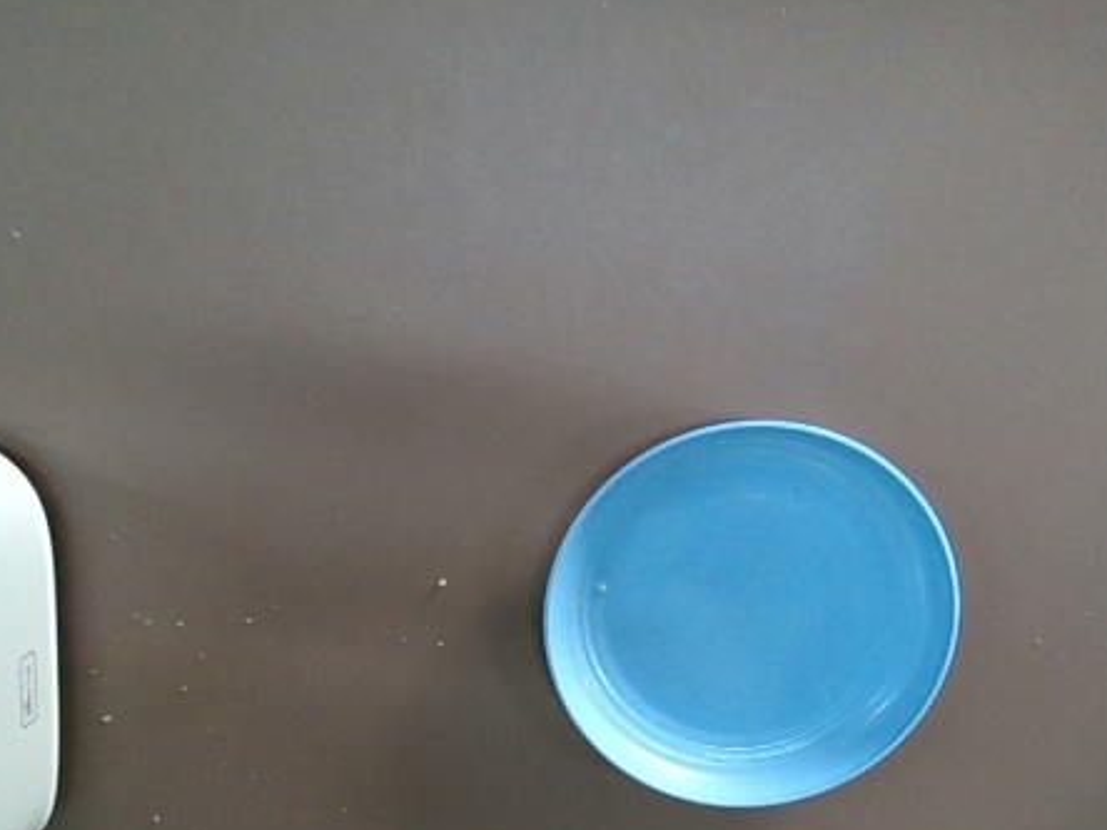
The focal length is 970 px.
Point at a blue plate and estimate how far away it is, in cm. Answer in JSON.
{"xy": [751, 601], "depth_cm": 48.2}
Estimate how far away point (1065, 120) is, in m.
0.42
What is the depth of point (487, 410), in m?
0.47
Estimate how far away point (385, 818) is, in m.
0.53
